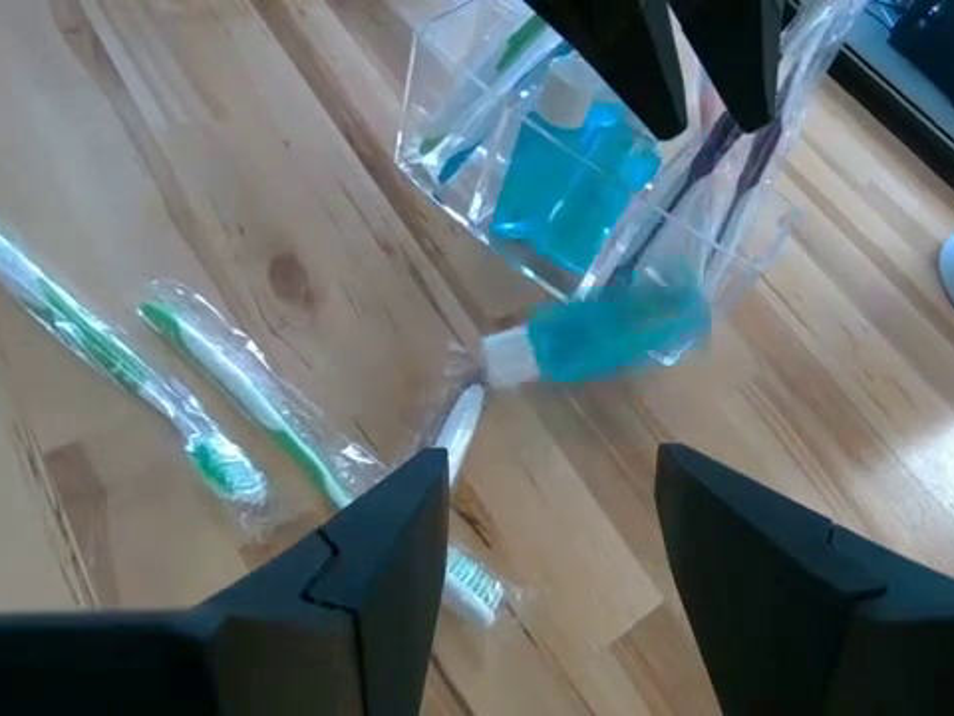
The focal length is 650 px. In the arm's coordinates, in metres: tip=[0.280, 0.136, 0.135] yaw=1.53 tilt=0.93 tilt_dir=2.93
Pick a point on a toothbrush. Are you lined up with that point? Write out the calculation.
Toothbrush: at (235, 480)
Spot straight below the gripper: (439, 620)
Offset right in the picture ≈ -0.079 m
Offset up in the picture ≈ 0.043 m
Picture right, in the arm's axes = (cos(yaw), sin(yaw)) = (cos(1.53), sin(1.53)) = (0.041, 0.999)
Picture up, in the arm's axes = (-sin(yaw), cos(yaw)) = (-0.999, 0.041)
Move = offset right · picture right + offset up · picture up = -0.079 · (0.041, 0.999) + 0.043 · (-0.999, 0.041) = (-0.046, -0.077) m
Goal = tip + move = (0.280, 0.136) + (-0.046, -0.077) = (0.234, 0.059) m
Distance to move = √((-0.046)² + (-0.077)²) = 0.090 m
Lined up (within 0.02 m)? 0.090 ≥ 0.02, so no
